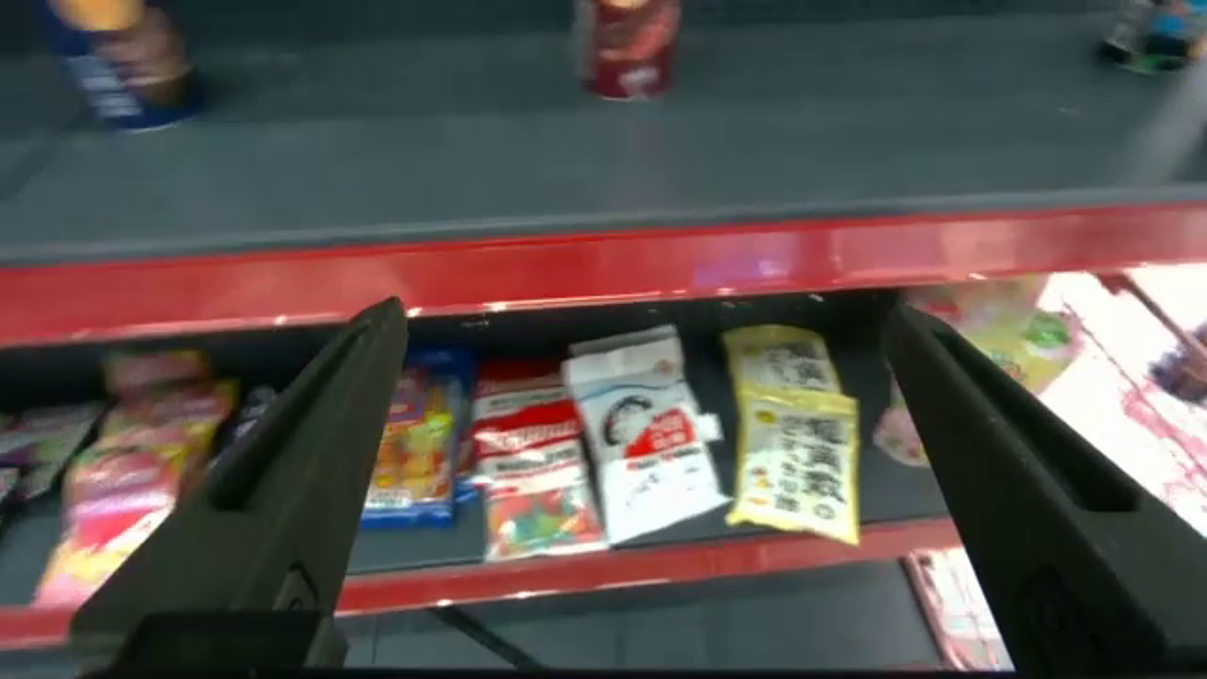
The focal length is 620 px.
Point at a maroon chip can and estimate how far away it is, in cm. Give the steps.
Pixel: (627, 29)
Endpoints: (579, 49), (672, 49)
Apparent size = 672 - 579 = 93 px
Real size ≈ 6.5 cm
Distance = focal length × real size / apparent size = 620 × 6.5 / 93 = 43.3 cm
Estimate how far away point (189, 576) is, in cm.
6.7
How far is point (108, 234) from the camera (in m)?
0.33
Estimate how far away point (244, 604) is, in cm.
6.6
